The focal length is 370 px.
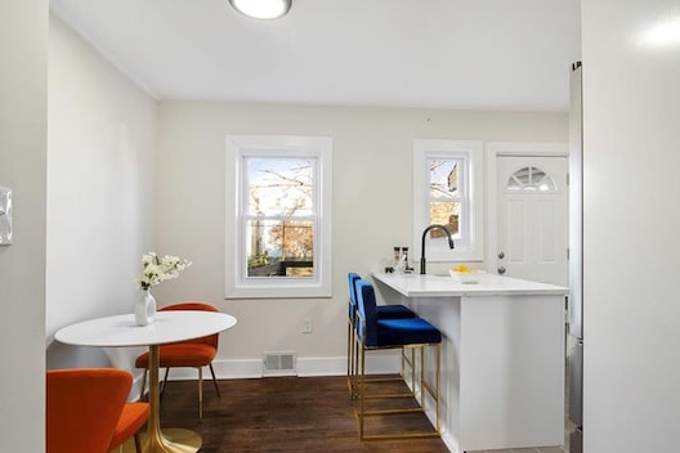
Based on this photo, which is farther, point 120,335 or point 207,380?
point 207,380

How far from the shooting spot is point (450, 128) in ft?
11.7

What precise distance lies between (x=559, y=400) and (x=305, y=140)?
2.79 metres

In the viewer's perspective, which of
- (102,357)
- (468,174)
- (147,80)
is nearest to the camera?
(102,357)

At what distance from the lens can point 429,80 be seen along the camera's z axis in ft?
9.60

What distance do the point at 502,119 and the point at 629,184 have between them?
300 centimetres

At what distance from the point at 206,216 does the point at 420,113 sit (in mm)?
2198

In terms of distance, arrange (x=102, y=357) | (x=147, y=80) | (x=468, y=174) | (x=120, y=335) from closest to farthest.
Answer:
(x=120, y=335), (x=102, y=357), (x=147, y=80), (x=468, y=174)

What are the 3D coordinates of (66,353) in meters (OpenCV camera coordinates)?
(-1.53, 0.72, 2.16)

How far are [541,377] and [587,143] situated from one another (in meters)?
1.62

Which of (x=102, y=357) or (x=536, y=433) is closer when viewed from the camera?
(x=536, y=433)

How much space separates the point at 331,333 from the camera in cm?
343

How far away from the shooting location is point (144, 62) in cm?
276

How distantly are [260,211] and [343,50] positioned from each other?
1.71 m

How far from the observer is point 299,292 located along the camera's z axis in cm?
345

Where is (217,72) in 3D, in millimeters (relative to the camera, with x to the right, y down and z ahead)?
(-905, -1138, 2871)

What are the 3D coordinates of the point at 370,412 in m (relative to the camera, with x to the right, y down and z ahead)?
(0.22, 1.33, 2.62)

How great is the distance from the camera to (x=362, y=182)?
3497mm

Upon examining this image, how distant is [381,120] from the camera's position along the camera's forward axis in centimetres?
354

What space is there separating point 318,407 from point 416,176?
216cm

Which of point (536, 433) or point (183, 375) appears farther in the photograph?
point (183, 375)

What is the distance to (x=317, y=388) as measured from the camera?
3105 millimetres

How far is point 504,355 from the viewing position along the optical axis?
2112 millimetres
